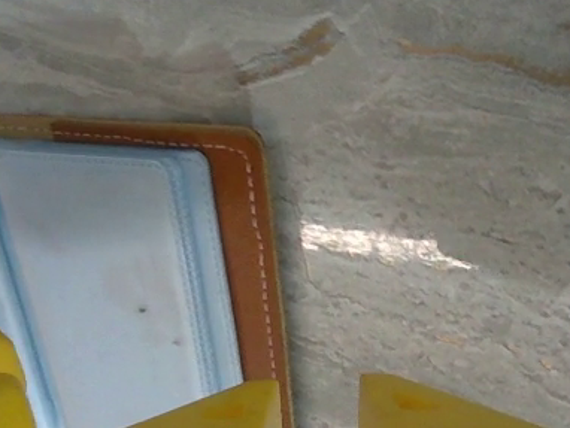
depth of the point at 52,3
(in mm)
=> around 129mm
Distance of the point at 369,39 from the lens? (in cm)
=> around 10.3cm
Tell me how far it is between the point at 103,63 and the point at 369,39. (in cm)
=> around 6.2cm
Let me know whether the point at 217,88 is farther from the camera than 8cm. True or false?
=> true
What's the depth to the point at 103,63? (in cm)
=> around 13.0cm
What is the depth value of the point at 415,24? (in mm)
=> around 98mm
